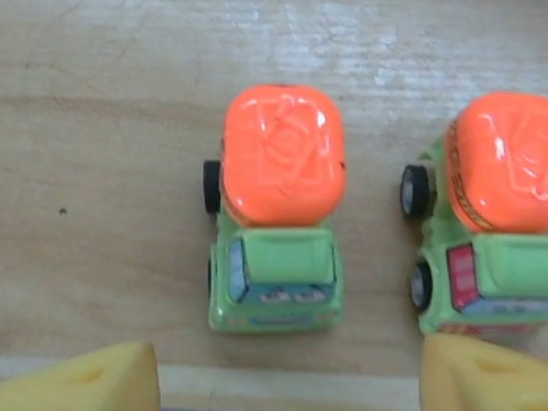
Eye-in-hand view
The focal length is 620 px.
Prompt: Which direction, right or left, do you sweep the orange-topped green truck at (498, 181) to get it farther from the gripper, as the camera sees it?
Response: right

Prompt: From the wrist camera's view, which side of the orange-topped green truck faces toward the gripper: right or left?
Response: left

